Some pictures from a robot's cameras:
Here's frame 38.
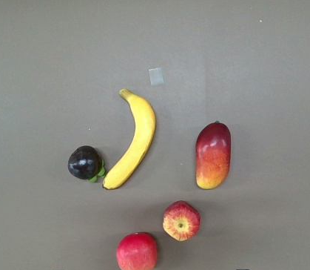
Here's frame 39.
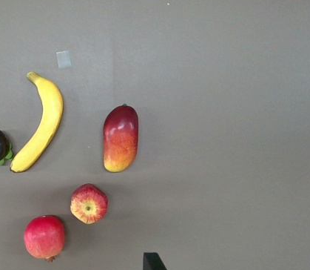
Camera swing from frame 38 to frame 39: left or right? Right
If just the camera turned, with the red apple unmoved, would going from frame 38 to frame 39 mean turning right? Yes
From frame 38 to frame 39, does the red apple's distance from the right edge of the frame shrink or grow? Grow
